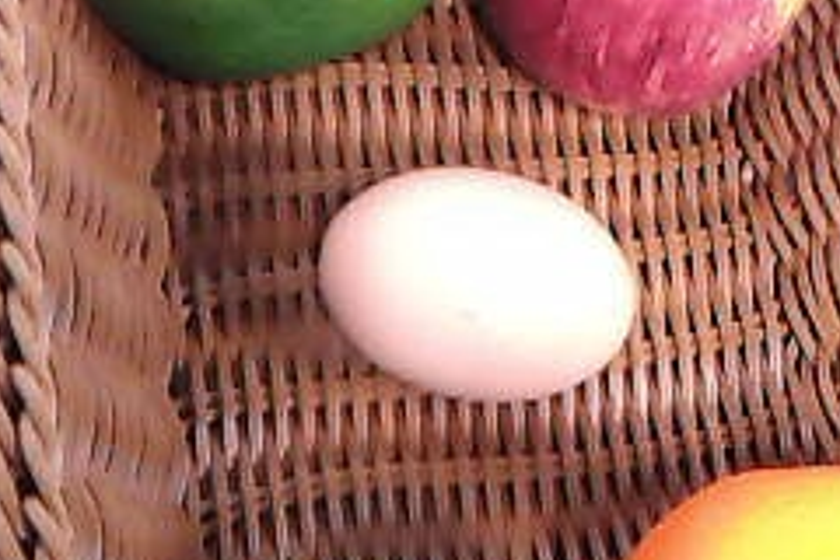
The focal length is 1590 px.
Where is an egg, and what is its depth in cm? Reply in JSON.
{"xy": [477, 281], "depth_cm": 28.6}
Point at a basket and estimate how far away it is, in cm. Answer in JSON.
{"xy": [204, 481], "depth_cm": 30.3}
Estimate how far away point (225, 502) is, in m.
0.299
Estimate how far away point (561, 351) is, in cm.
28.8
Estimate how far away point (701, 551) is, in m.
0.261
